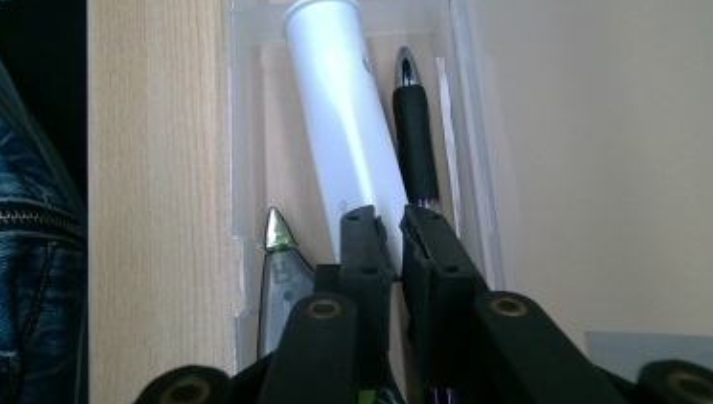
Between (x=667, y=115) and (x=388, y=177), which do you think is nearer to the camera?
(x=388, y=177)

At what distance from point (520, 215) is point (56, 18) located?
26.4 centimetres

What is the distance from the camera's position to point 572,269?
0.450 ft

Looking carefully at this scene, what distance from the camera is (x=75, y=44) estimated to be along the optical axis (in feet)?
0.74

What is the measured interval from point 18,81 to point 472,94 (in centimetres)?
23.3

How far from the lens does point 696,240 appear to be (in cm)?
13.9

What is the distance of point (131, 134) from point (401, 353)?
0.384ft

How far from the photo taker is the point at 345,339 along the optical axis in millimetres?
64

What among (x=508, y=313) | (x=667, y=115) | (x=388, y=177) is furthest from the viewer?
(x=667, y=115)

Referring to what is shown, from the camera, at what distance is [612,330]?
0.13m

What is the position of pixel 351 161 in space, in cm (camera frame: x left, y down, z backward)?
(0.1, -1.0, -10.4)

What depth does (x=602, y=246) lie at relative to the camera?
0.455ft

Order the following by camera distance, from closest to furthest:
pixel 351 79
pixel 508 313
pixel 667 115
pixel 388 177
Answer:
1. pixel 508 313
2. pixel 388 177
3. pixel 351 79
4. pixel 667 115

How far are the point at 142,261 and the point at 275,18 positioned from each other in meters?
0.10

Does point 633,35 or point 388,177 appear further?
point 633,35

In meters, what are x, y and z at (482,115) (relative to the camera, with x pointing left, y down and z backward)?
(-0.044, -0.030, -0.147)

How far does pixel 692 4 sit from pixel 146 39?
0.20 metres

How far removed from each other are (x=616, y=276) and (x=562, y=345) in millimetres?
93

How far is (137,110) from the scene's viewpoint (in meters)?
0.15

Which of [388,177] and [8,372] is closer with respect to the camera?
[388,177]

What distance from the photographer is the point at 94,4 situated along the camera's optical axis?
15.5cm

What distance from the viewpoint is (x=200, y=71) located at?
150 millimetres

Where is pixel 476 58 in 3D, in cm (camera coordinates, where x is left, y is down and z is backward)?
(-4.3, -5.2, -15.1)
